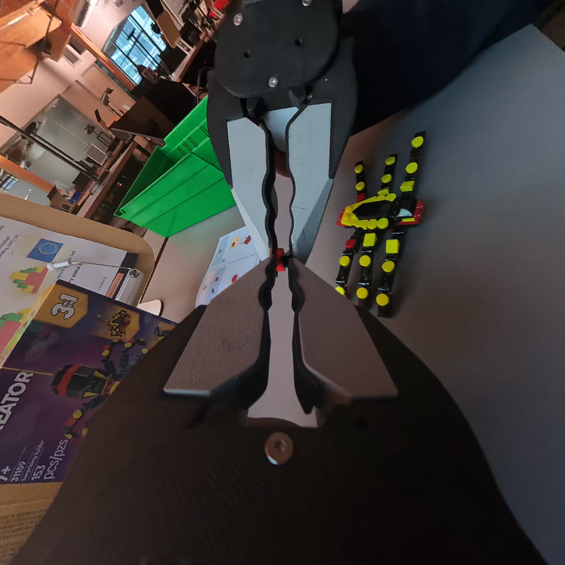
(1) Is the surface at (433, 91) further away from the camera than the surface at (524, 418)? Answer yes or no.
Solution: yes
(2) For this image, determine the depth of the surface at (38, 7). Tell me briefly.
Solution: From the viewpoint of this photo, the surface at (38, 7) is 443.5 cm away.
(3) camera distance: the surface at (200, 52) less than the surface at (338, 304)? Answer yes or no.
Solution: no
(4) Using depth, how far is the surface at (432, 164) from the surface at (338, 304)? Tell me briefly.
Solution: Taking depth into account, the surface at (432, 164) and the surface at (338, 304) are 18.0 cm apart.
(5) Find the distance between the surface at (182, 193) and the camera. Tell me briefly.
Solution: The surface at (182, 193) has a depth from the camera of 37.7 cm.
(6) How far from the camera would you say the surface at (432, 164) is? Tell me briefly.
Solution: Measured from the camera, the surface at (432, 164) is 19.7 cm away.
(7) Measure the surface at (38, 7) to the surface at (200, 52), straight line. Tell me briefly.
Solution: A string stretched from the surface at (38, 7) to the surface at (200, 52) would measure 451.2 cm.
